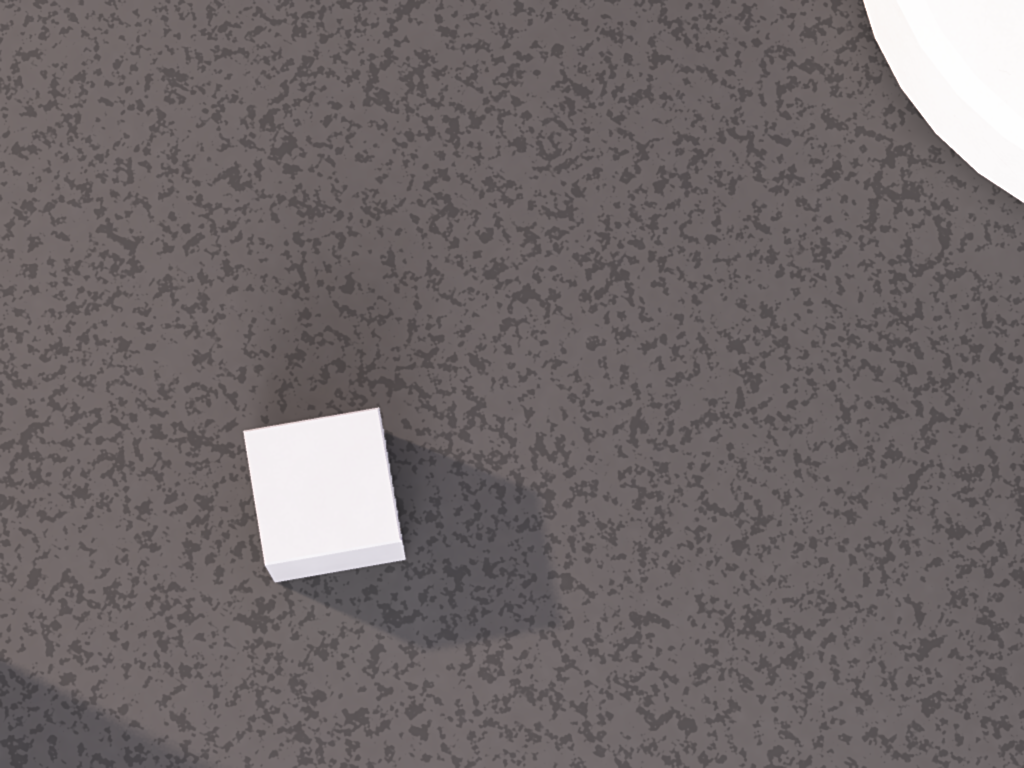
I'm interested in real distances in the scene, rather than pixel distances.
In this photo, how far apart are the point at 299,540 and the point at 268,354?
5.2 cm

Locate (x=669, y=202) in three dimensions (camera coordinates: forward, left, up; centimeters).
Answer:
(58.0, -3.3, 3.8)

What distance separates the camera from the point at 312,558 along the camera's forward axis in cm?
54.0

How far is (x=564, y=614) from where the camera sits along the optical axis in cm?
56.3

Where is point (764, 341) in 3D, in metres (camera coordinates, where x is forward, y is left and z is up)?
(0.575, -0.053, 0.009)

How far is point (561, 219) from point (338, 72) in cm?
5.7

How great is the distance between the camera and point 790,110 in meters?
0.585

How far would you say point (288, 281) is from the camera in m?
0.576

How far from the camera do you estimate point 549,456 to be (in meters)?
0.569

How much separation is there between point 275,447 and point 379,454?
0.021 meters

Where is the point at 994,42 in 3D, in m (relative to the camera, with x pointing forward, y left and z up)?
(0.551, -0.097, 0.069)

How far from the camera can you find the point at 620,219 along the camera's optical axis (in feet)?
1.901

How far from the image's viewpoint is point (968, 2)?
553 mm

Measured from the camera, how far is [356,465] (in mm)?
541

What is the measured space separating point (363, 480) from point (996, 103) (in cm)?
14.7

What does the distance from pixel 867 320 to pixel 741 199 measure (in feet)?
0.121

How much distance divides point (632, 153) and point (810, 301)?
0.161 ft

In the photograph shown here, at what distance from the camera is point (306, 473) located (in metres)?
0.541
